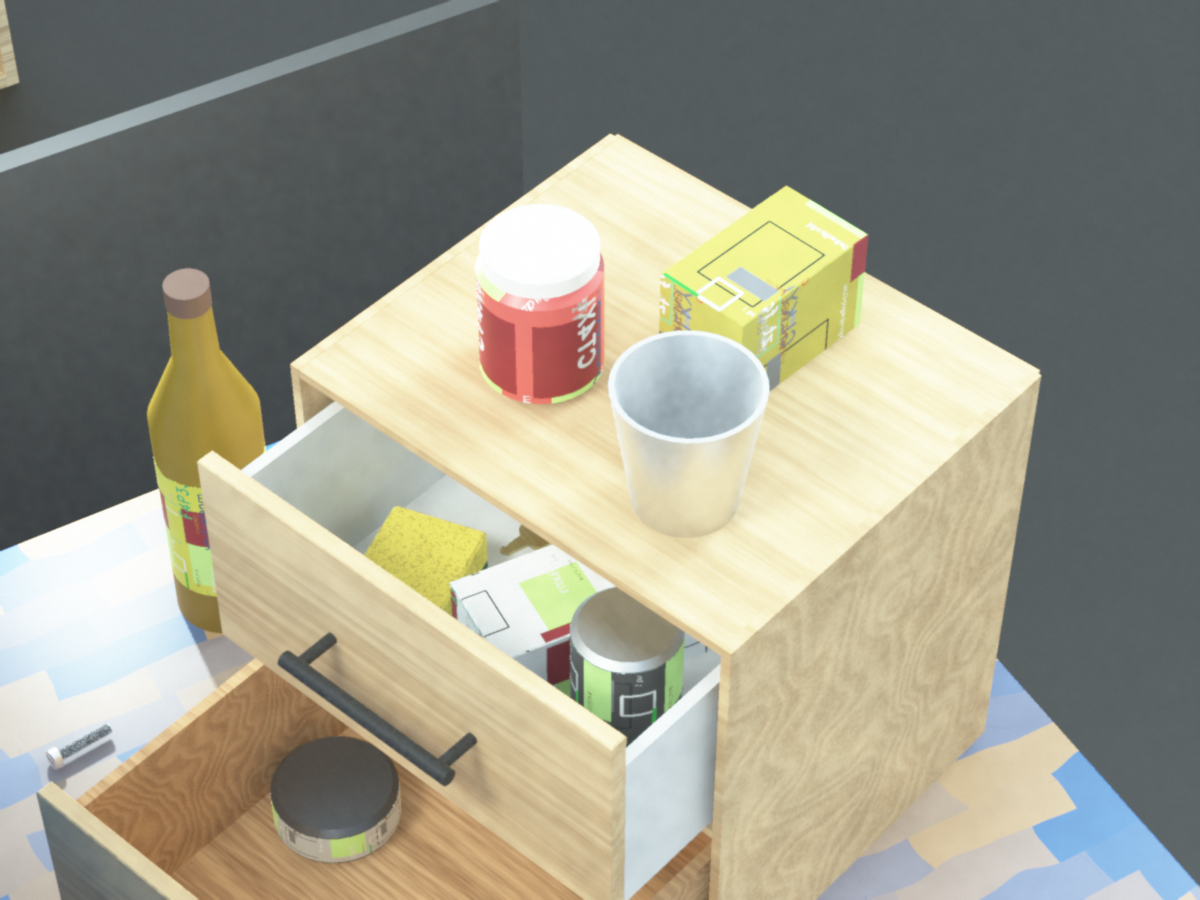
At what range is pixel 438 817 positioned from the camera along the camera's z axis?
185.8 centimetres

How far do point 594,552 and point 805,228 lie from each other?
0.24 m

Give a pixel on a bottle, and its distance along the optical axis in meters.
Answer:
(195, 427), 1.845 meters

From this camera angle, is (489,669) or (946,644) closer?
(489,669)

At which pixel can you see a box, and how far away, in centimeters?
(772,283), 162.6 centimeters

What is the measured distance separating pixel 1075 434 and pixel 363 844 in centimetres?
162.4

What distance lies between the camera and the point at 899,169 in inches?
141.41

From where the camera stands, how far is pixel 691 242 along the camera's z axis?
5.784 ft

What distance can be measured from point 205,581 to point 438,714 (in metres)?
0.39

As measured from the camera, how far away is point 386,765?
1845 mm

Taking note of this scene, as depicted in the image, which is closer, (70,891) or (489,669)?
(489,669)

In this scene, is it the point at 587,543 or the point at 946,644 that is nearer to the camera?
the point at 587,543

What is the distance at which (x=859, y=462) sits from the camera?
1627 mm

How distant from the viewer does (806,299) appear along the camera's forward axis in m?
1.64

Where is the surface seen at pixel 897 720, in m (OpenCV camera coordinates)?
(0.190, 0.173, 1.777)

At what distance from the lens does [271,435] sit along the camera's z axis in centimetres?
250.2

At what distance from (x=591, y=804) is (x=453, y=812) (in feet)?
1.11

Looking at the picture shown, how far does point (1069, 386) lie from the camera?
3311mm

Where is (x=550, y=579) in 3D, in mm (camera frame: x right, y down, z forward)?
(-30, 79, 1693)
